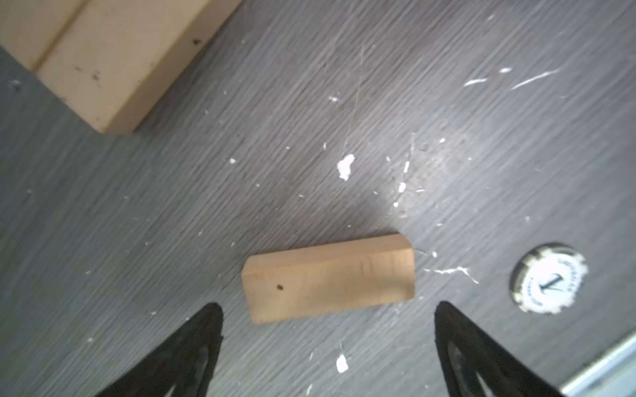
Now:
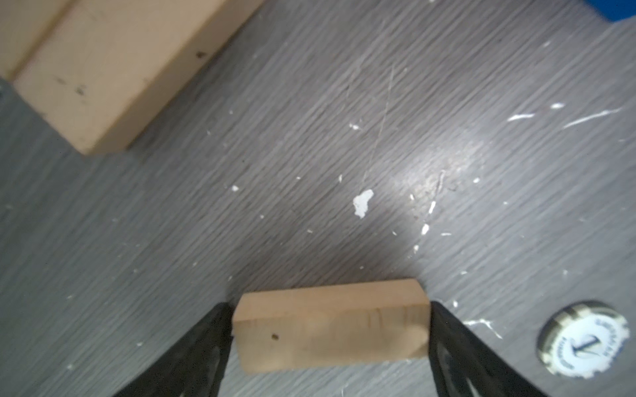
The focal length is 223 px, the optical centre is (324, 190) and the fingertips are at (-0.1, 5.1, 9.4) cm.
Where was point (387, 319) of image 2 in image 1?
[377, 266]
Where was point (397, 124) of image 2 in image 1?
[370, 94]
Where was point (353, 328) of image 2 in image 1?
[348, 275]
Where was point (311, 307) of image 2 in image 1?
[307, 260]
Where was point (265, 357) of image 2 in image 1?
[271, 306]
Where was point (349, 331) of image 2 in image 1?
[345, 279]
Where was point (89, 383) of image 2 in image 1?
[109, 355]
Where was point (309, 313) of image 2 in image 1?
[309, 264]
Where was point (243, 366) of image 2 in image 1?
[253, 318]
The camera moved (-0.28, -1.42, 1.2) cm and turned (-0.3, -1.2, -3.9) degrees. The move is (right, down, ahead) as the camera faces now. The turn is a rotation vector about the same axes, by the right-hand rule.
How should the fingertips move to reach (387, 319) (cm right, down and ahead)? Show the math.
Same point in image 1: (377, 266)
Lens distortion: small
Without the rotation = (377, 266) rotated by (0.3, 1.2, 3.9) degrees = (377, 269)
Parallax in y = 269 - 319 = -50 px
Pixels from centre = 269 - 190 = 79 px
Depth = (focal length × move down - pixels from centre × move ahead) / parallax = (223 × (-1.42) - 79 × 1.2) / (-50) = (-316.66 - 94.8) / (-50) = -411.46 / (-50) = 8.2 cm
Right of the camera ≈ 2.3 cm
Down from the camera ≈ 4.5 cm
From the fingertips = (right, down, depth) - fingertips = (2.3, 4.5, 8.2) - (-0.1, 5.1, 9.4) = (2.4, -0.6, -1.2) cm
Would closing now pinch that exact spot? maybe
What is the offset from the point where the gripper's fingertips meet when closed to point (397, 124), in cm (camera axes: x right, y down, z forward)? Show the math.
Same point in image 1: (370, 94)
Lens distortion: small, but non-square pixels can throw off triangulation
Depth by eye ≈ 8.1 cm
Right of the camera ≈ 2.6 cm
Down from the camera ≈ -2.2 cm
From the fingertips = (right, down, depth) - fingertips = (2.6, -2.2, 8.1) - (-0.1, 5.1, 9.4) = (2.7, -7.3, -1.3) cm
Would closing now pinch that exact spot? no
